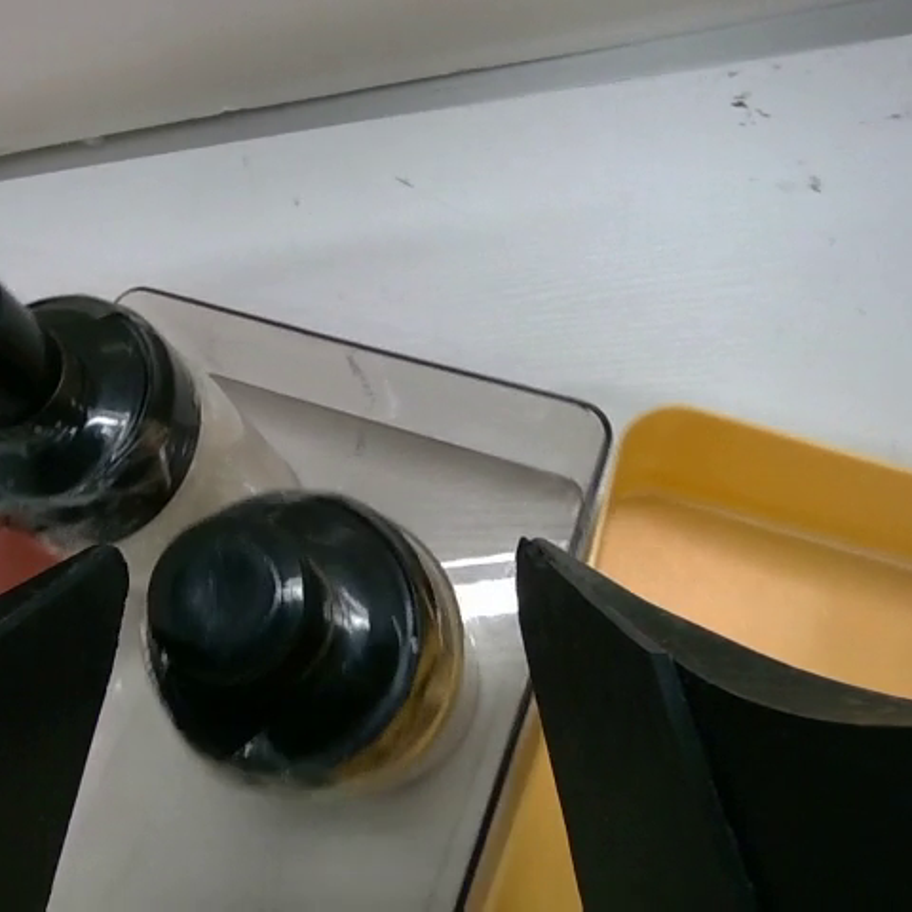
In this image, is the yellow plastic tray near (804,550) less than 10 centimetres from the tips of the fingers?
no
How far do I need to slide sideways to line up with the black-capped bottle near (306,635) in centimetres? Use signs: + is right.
-0.1
